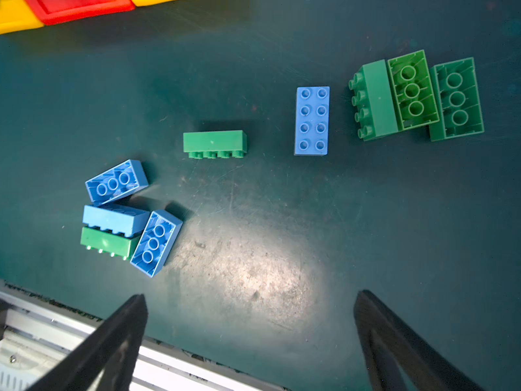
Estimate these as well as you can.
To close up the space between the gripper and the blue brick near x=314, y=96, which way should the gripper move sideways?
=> Right
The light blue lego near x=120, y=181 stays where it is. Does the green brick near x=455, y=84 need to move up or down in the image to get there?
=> Down
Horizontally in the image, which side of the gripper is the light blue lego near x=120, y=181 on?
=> Left
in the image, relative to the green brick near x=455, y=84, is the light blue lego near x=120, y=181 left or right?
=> Left
